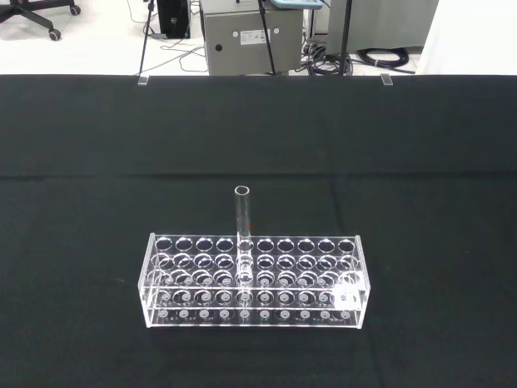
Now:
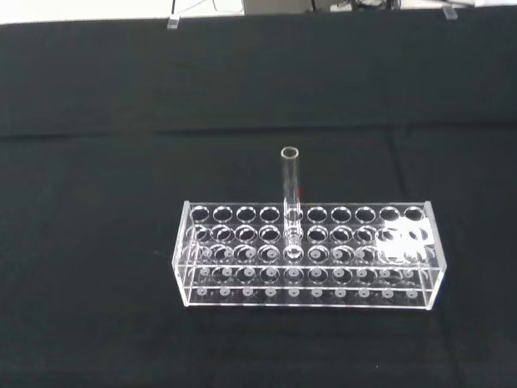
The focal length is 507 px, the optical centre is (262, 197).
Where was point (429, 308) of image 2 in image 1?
[359, 327]
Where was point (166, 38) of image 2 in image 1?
[137, 94]
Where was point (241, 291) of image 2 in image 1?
[198, 312]
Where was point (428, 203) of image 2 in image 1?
[358, 237]
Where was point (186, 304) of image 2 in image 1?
[148, 325]
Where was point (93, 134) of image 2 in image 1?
[67, 176]
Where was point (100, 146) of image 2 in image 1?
[73, 187]
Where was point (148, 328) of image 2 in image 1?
[113, 346]
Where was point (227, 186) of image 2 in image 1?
[189, 224]
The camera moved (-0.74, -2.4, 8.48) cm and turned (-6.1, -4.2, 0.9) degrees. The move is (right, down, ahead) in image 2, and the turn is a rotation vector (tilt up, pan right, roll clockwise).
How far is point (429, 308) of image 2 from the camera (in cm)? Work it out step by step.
Same point in image 1: (359, 327)
Lens distortion: small
With the camera's turn undone = (359, 327) rotated by (6.1, 4.2, -0.9) degrees = (397, 271)
Shift in y = 271 - 308 = -37 px
Pixels from centre = 271 - 197 = 74 px
Depth = (focal length * move down - pixels from centre * move ahead) / shift = (507 * (-2.4) - 74 * 8.48) / (-37) = (-1216.8 - 627.52) / (-37) = -1844.32 / (-37) = 49.8 cm
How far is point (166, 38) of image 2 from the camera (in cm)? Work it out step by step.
Same point in image 1: (137, 94)
Lens distortion: small
With the camera's turn undone = (137, 94) rotated by (6.1, 4.2, -0.9) degrees = (171, 40)
Shift in x = 171 - 166 = 5 px, too small to triangulate
Depth by eye ≈ 89.7 cm
